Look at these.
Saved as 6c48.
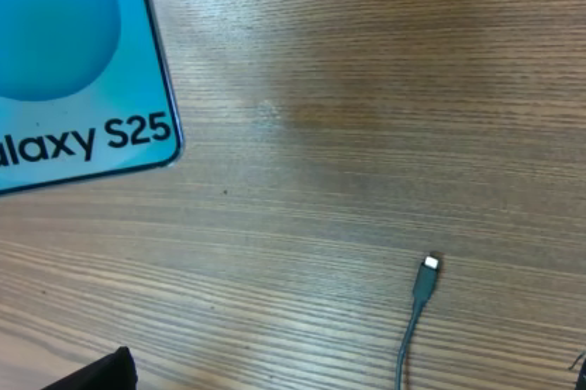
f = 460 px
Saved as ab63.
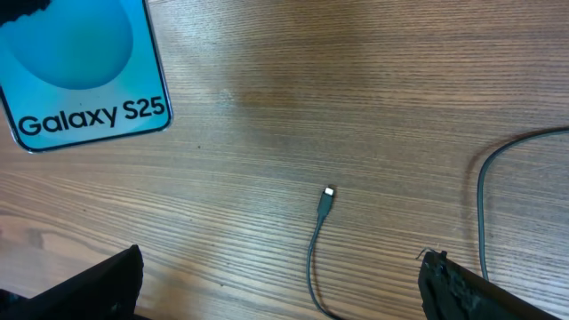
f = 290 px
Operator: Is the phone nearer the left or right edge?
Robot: left
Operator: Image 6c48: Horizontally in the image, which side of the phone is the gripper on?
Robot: right
